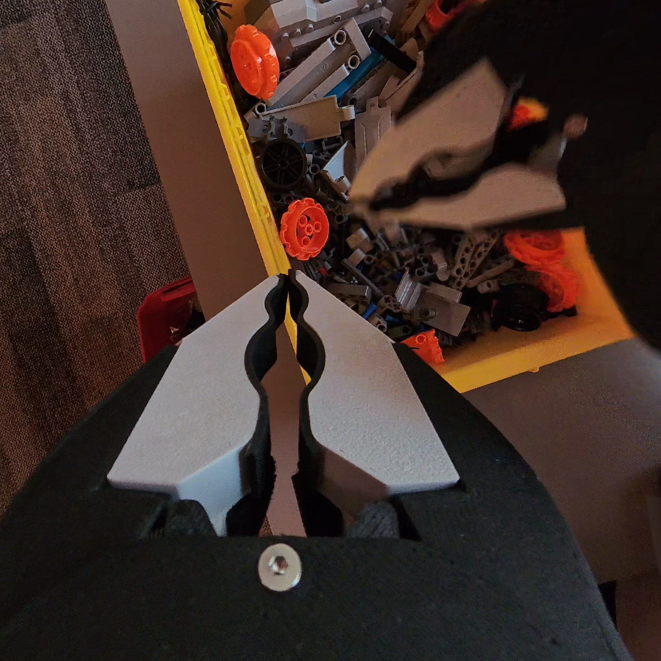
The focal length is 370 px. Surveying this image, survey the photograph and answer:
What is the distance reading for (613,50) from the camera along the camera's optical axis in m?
0.104

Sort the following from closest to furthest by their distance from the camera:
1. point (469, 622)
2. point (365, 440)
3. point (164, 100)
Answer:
point (469, 622) < point (365, 440) < point (164, 100)

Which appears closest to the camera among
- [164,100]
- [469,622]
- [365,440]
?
[469,622]

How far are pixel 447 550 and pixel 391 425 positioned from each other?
0.91 inches

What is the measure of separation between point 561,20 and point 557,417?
29.0cm

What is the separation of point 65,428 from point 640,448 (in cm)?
117.3

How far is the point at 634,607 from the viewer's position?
1.199ft

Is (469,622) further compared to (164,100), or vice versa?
(164,100)

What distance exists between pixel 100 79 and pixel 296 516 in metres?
1.139

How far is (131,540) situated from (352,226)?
0.241m

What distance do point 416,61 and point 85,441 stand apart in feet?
0.972

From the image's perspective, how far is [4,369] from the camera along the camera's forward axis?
36.40 inches

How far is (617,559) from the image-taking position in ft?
1.117

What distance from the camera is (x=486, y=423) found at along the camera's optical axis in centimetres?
8.0

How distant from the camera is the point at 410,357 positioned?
95mm

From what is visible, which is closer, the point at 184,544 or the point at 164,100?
the point at 184,544

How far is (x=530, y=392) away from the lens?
0.318 metres

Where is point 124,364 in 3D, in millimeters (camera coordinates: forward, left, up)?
(959, 565, -91)

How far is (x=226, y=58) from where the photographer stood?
0.719 ft

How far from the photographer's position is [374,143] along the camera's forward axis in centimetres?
24.9

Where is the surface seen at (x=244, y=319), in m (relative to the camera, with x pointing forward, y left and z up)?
(0.104, 0.025, 0.004)

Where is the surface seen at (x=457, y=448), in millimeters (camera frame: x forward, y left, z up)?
(75, -23, -22)
